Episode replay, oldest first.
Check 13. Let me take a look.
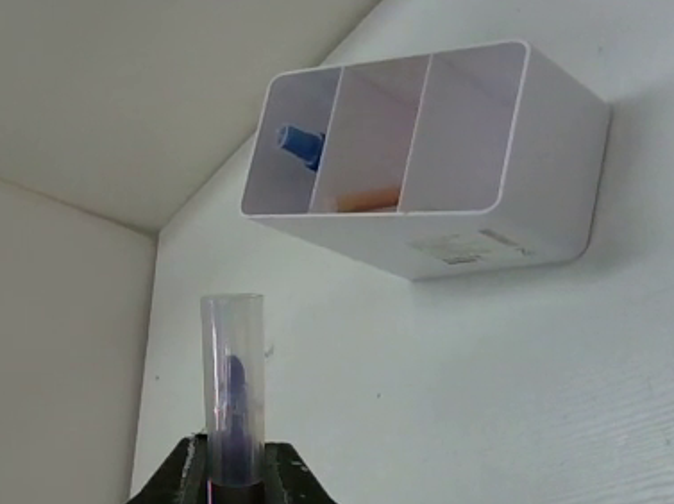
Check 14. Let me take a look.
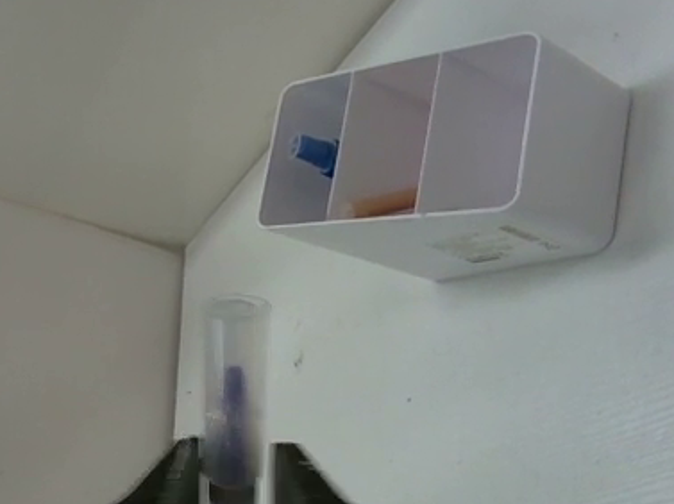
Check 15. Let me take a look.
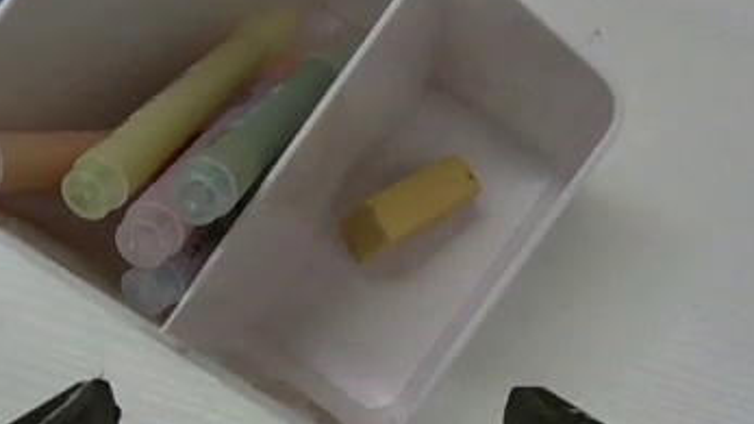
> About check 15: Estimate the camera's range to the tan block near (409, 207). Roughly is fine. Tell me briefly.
From where the picture was taken, the tan block near (409, 207) is about 0.22 m away.
